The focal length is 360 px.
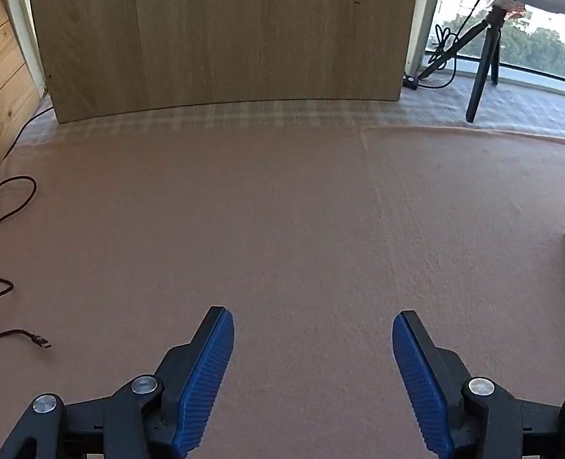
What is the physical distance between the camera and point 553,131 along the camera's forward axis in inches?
19.36

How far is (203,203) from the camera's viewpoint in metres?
0.382

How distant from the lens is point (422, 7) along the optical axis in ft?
1.496

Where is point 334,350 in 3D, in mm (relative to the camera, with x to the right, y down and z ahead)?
(42, 102, 286)

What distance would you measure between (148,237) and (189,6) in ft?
0.985

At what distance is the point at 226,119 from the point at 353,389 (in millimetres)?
375

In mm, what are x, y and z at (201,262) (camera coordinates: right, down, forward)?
(-78, 32, 337)

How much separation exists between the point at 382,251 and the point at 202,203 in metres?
0.196

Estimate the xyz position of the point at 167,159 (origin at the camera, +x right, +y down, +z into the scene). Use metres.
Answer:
(-0.145, -0.086, 0.425)

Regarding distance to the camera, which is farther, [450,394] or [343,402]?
[343,402]

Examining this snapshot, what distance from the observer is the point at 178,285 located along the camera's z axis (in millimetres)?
323

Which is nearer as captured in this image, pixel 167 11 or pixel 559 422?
pixel 559 422

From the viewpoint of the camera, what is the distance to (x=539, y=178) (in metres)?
0.411

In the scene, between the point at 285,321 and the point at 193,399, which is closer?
the point at 193,399

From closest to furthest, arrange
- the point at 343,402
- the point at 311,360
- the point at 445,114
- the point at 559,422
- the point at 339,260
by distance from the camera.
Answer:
1. the point at 559,422
2. the point at 343,402
3. the point at 311,360
4. the point at 339,260
5. the point at 445,114

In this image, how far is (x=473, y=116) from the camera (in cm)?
48.1

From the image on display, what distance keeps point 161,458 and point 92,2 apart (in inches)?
20.55

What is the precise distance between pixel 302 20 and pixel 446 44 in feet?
0.842

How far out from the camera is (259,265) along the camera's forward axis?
336 mm

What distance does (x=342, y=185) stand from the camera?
0.397 meters

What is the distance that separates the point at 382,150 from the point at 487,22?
291mm

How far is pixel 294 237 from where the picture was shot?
355mm

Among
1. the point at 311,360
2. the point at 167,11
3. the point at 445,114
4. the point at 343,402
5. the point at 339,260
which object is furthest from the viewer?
the point at 445,114
